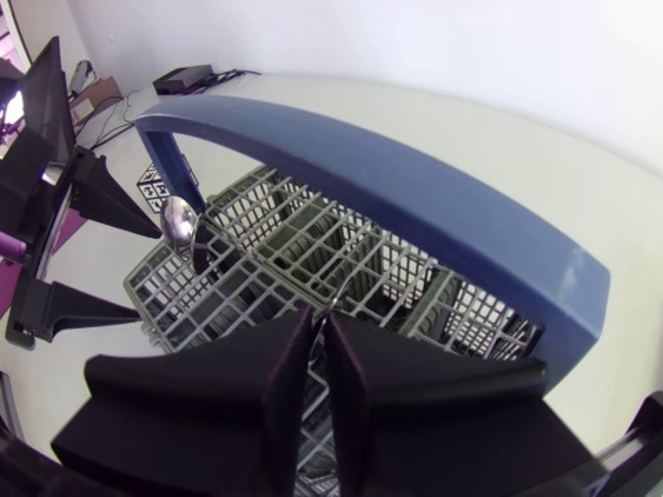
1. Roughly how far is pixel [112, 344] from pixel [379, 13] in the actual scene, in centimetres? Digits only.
69.2
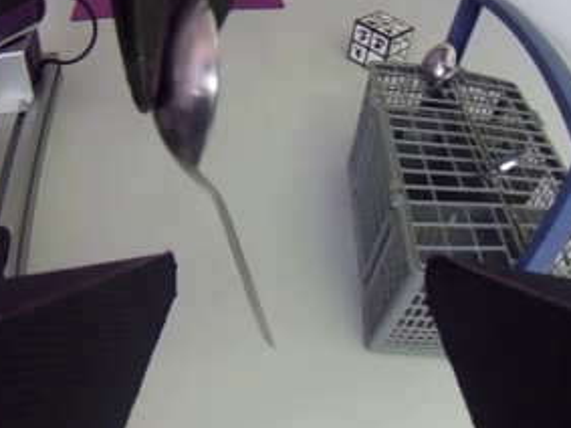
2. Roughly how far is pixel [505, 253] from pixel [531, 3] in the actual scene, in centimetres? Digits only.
82.9
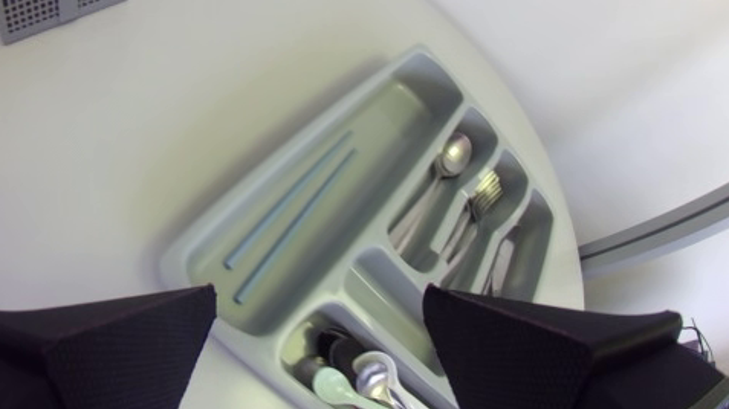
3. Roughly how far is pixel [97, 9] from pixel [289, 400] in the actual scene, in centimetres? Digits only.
38.7
